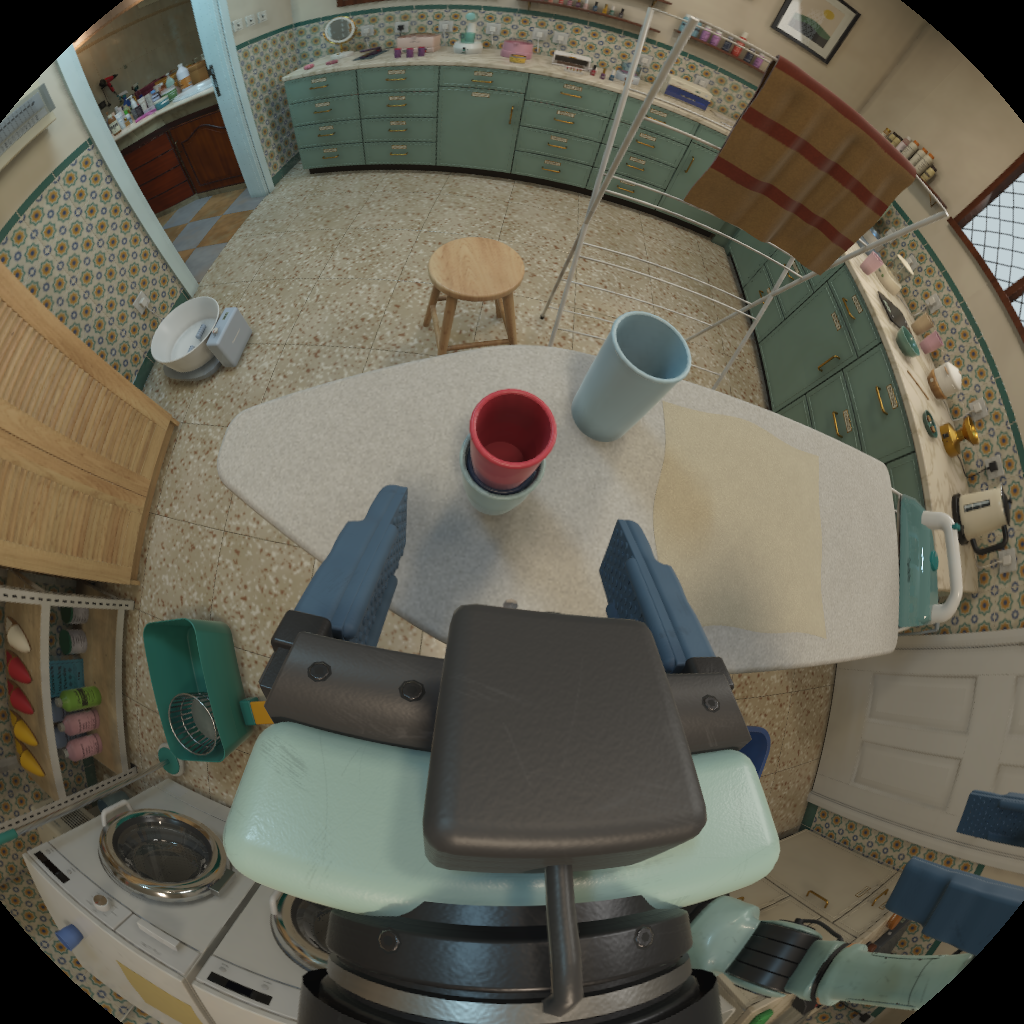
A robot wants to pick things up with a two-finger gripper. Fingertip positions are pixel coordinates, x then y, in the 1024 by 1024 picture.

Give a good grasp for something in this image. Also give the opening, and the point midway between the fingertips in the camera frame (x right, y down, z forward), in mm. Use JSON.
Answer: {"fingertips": [[454, 431], [559, 464]], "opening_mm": 79, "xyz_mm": [-4, -46, 276]}

